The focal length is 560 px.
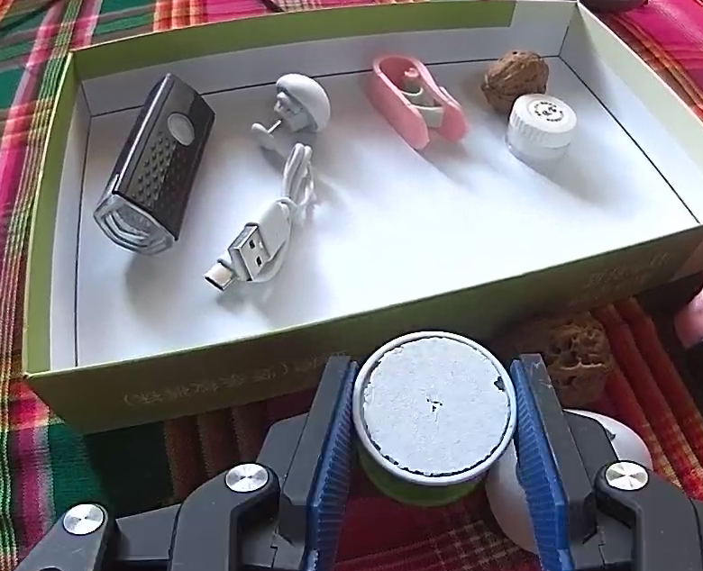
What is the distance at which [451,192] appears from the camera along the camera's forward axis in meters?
0.200

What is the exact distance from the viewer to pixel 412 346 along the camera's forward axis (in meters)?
0.117

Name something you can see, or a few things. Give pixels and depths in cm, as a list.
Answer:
- green box (313, 342): 13.3 cm
- round green-bodied container (433, 412): 10.9 cm

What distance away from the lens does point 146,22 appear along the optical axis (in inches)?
10.45

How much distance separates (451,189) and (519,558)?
0.131m

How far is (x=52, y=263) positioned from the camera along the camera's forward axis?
0.489ft

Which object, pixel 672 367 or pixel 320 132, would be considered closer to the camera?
pixel 672 367

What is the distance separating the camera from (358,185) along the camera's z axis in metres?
0.201

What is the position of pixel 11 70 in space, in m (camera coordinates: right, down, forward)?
(-0.188, -0.107, 0.243)

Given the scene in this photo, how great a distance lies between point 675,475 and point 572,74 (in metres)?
0.202

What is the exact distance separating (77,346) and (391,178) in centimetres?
12.5

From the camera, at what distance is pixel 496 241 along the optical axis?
188 mm

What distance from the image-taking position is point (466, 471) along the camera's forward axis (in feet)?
0.336

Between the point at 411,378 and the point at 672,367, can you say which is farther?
the point at 672,367

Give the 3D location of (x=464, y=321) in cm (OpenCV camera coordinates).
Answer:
(3.0, 1.0, 14.7)

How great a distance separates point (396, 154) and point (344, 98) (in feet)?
0.130

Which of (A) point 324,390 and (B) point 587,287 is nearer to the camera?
(A) point 324,390

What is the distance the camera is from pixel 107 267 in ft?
0.571
